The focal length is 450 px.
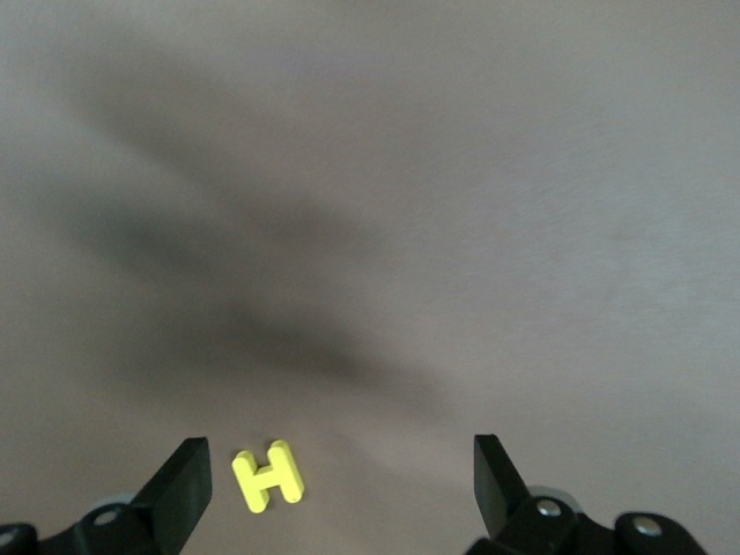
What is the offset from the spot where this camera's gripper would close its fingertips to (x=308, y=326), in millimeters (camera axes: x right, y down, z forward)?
(-22, -35, 65)

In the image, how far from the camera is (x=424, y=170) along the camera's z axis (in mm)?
216

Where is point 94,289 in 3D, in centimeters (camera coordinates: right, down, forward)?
(-14.9, 0.6, 23.7)

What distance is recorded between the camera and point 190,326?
0.23 m

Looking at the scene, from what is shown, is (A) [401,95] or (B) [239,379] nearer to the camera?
(A) [401,95]

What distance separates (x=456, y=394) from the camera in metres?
0.23

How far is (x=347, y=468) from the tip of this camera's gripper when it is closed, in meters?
0.08

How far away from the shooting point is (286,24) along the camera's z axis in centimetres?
21.5

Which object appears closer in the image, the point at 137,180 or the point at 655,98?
the point at 655,98

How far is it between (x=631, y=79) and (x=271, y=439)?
0.824 ft

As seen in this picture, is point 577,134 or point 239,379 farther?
point 239,379

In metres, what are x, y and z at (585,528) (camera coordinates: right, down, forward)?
(0.049, 0.057, 0.101)

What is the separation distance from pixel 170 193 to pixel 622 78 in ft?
0.74

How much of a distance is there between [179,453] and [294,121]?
157 mm

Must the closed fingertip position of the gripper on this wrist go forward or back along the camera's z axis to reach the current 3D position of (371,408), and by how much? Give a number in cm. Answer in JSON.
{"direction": "forward", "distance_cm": 6.7}

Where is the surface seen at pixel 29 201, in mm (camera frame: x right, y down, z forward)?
(-182, -41, 235)

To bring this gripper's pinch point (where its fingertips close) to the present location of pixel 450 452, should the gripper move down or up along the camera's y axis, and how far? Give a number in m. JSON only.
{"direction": "down", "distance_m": 0.029}

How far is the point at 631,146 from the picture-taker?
208 mm

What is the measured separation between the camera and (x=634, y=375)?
218 millimetres

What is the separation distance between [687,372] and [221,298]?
23.5cm

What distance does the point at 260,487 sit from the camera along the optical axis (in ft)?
0.76

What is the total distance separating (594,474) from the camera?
22.4 centimetres

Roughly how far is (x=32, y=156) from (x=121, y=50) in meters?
0.07

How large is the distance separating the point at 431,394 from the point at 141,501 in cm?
14.4

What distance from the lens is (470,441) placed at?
228mm
